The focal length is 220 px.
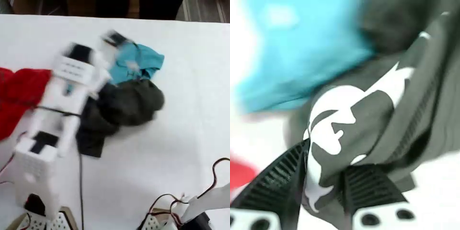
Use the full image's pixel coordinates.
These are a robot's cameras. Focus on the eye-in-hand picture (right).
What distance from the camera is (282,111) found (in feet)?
0.719

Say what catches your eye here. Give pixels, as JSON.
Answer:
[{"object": "dark shirt", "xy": [429, 96]}, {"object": "white graphic", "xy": [340, 119]}]

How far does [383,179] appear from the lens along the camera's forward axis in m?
0.095

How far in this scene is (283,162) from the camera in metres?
0.105

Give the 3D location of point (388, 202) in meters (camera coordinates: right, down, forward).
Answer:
(0.016, 0.033, 0.082)

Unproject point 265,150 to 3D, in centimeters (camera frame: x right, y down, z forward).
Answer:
(-8.6, 3.9, 23.0)

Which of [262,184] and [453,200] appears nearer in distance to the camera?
[262,184]

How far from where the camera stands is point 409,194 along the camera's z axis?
0.242 meters

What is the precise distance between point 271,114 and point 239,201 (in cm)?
14.9

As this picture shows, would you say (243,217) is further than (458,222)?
No

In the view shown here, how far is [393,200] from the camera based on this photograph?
83 mm

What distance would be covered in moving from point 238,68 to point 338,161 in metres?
0.158

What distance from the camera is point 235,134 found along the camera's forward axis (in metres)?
0.225

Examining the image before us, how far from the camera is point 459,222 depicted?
9.87 inches

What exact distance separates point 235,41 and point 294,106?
8.1cm

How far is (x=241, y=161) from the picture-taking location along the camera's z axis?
23.2 cm

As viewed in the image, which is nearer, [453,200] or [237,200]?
[237,200]

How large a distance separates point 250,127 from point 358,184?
0.168m
